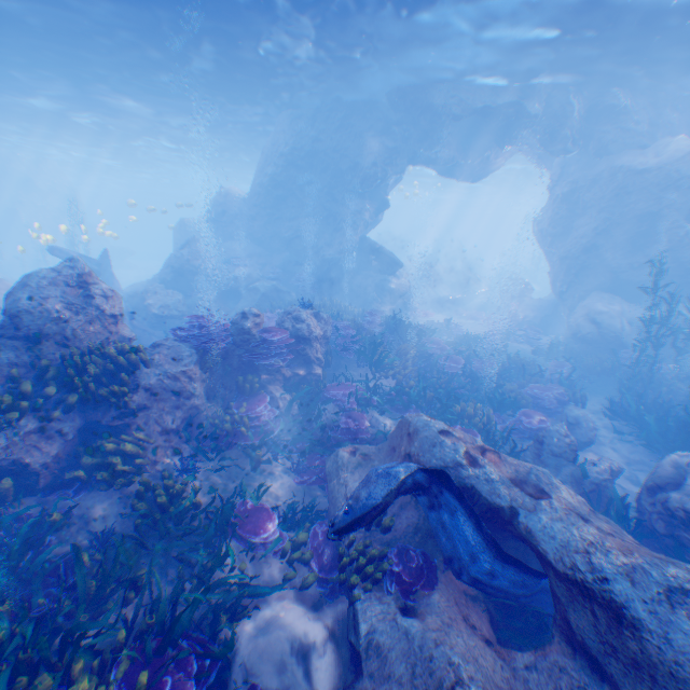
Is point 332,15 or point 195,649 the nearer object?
point 195,649

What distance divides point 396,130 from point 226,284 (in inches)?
517

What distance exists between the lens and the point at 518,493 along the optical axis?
5543 millimetres

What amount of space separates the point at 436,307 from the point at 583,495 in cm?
2421

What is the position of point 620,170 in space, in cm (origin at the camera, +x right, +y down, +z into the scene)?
(1317, -833, 1650)

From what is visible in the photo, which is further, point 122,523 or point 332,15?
point 332,15

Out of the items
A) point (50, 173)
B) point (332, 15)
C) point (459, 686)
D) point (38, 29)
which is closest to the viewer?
point (459, 686)

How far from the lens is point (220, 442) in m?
8.19

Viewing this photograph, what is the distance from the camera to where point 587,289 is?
18547mm

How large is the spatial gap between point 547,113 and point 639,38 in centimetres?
462

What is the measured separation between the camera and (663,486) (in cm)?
674

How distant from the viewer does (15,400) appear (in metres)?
6.39

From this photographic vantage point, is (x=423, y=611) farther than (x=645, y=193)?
No

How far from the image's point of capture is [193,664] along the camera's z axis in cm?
433

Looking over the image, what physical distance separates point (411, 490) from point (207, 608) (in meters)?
3.60

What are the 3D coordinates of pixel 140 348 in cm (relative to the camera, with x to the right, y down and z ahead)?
(-442, 8, 747)

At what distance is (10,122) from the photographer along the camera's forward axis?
1031 inches

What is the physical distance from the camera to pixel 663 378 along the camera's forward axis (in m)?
13.2

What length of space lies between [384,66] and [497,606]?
19078mm

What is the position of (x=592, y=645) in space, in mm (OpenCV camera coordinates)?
(3014, 3658, 4203)

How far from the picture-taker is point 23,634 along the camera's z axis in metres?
3.75

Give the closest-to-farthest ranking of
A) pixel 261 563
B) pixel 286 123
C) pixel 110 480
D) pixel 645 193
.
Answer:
1. pixel 261 563
2. pixel 110 480
3. pixel 645 193
4. pixel 286 123

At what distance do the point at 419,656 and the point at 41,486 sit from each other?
23.1 ft
